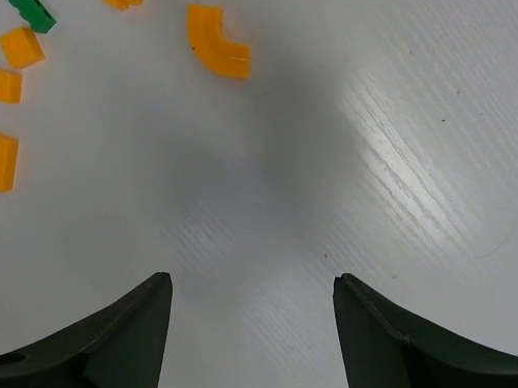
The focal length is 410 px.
Query: Would the curved orange plastic brick at (226, 58) have to move rightward in the image to sit directly above or below the orange square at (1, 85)?
[A] no [B] yes
Result: A
Query: Suppose a toy car drives from the orange square straight to the photo's left side. Does it have to cross the middle of the photo?
[A] yes [B] no
Result: B
Query: To make the curved orange plastic brick at (226, 58)'s bounding box enclose the small orange brick at (20, 46) as well, do you extend it on the left or right side?
[A] left [B] right
Result: A
